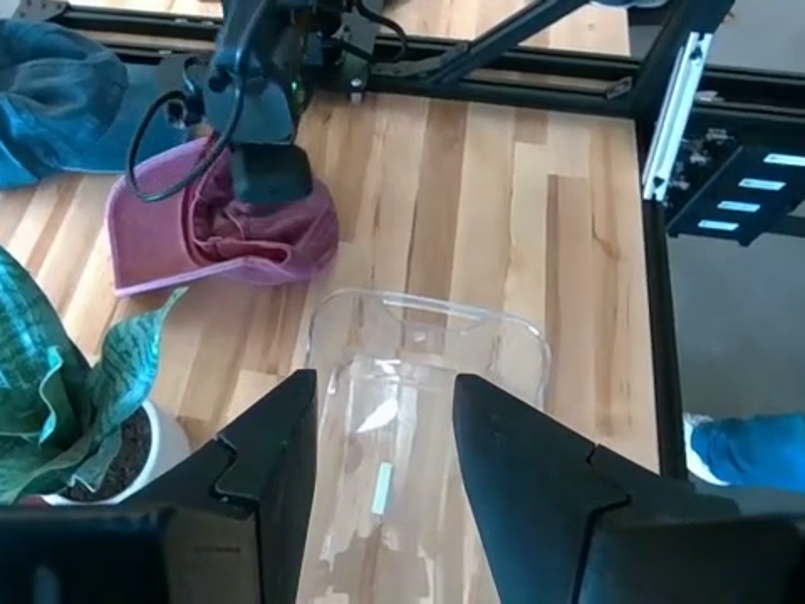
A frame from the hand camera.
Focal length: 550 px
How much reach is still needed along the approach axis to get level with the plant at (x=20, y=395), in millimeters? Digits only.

187

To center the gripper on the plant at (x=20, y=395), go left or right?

left

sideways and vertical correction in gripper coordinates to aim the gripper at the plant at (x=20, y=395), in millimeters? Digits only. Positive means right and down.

(-205, 104)

